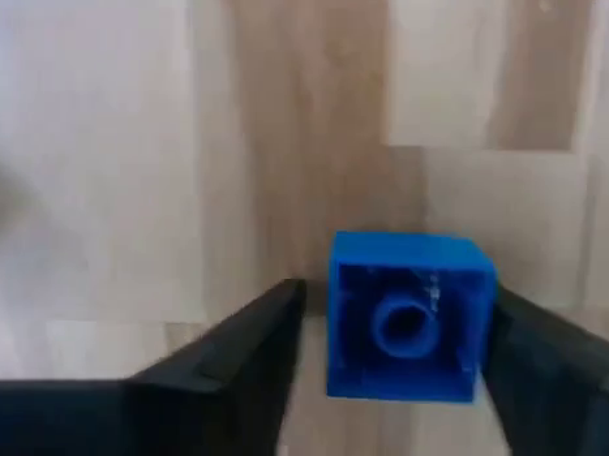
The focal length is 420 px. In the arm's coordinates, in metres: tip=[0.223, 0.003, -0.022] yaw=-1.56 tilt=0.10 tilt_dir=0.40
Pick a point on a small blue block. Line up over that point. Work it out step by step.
Small blue block: at (412, 280)
Where the gripper would land: (388, 299)
Error right in the picture ~ 0.003 m
Error up in the picture ~ 0.013 m
Picture right, in the arm's axes = (cos(yaw), sin(yaw)) = (cos(-1.56), sin(-1.56)) = (0.011, -1.000)
Picture up, in the arm's axes = (-sin(yaw), cos(yaw)) = (1.000, 0.011)
Move = error right * picture right + error up * picture up = 0.003 * (0.011, -1.000) + 0.013 * (1.000, 0.011) = (0.013, -0.003) m
Goal = tip + move = (0.223, 0.003) + (0.013, -0.003) = (0.236, 0.000) m
Distance to move = sqrt(0.013**2 + (-0.003)**2) = 0.013 m
Already lined up (within 0.02 m)? 0.013 < 0.02, so yes
